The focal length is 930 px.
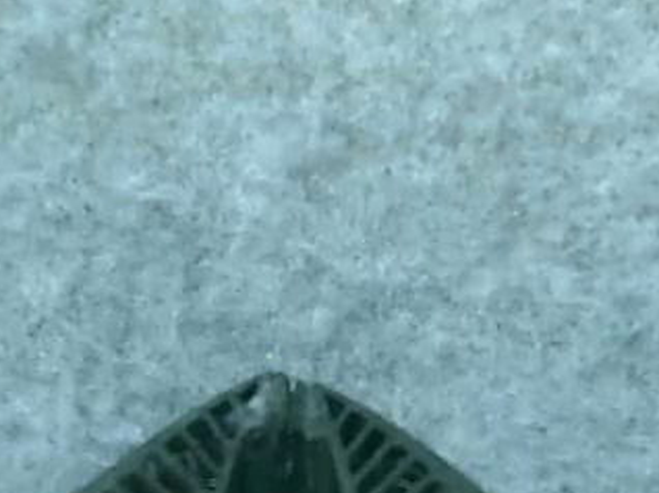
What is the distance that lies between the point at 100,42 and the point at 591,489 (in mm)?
102

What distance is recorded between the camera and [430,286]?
0.452ft

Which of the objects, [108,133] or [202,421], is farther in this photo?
[108,133]

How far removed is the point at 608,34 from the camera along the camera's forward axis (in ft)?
0.456

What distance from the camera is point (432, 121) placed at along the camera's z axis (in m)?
0.142

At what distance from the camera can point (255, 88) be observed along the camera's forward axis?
14.7 centimetres

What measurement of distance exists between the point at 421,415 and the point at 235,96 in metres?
0.057

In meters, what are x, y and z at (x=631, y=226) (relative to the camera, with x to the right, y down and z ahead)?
(0.044, -0.003, 0.134)

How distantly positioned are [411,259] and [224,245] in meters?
0.029

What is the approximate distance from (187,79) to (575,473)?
0.274ft

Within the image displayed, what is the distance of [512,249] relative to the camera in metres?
0.137

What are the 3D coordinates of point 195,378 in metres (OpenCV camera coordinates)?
(-0.020, 0.020, 0.142)

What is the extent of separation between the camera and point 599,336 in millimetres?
133

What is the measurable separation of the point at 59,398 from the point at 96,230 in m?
0.026

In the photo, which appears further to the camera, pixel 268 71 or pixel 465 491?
pixel 268 71

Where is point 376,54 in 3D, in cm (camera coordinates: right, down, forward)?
(0.7, -3.0, 14.5)

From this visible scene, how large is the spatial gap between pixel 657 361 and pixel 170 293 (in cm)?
7.2

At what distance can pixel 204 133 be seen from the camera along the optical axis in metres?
0.147

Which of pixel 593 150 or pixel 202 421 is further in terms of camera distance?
pixel 593 150

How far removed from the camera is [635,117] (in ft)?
0.448

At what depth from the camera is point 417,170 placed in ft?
0.462
